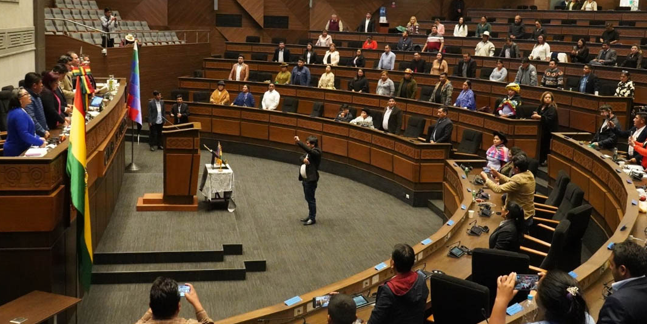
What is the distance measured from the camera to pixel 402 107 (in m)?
13.3

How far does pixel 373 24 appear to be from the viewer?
1937 centimetres

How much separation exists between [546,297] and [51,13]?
15405 millimetres

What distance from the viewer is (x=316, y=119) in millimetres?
13101

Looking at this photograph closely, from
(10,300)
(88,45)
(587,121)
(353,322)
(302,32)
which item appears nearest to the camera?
(353,322)

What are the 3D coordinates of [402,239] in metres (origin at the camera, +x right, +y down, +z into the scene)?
(1.04, 1.02, 8.93)

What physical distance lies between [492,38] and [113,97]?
916 centimetres

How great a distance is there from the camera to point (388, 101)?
43.0 feet

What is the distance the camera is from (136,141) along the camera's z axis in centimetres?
1448

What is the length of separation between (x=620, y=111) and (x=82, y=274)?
9.13 meters

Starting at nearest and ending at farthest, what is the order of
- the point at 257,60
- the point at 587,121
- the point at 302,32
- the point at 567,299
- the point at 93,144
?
the point at 567,299
the point at 93,144
the point at 587,121
the point at 257,60
the point at 302,32

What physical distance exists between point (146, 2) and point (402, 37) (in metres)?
7.56

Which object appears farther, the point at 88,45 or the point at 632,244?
the point at 88,45

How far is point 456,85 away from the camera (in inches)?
538

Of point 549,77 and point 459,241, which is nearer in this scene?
point 459,241

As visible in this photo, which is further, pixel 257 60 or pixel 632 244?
pixel 257 60

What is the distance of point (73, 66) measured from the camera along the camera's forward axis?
10057 mm

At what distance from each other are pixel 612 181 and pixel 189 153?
5.13m

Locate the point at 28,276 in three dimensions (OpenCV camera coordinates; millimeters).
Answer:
(-2324, 904, 5363)

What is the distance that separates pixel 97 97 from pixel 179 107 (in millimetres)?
4137

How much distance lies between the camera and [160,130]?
1395 cm

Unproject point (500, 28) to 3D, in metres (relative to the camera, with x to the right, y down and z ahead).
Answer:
(4.80, -3.61, 18.65)

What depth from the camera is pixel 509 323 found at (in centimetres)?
370
